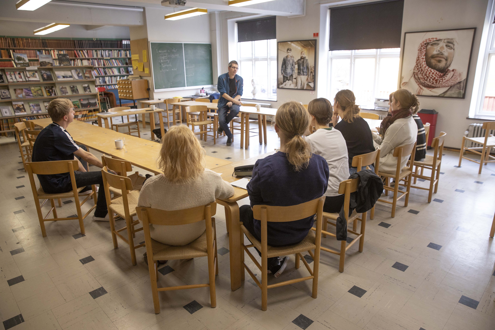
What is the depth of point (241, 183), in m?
2.307
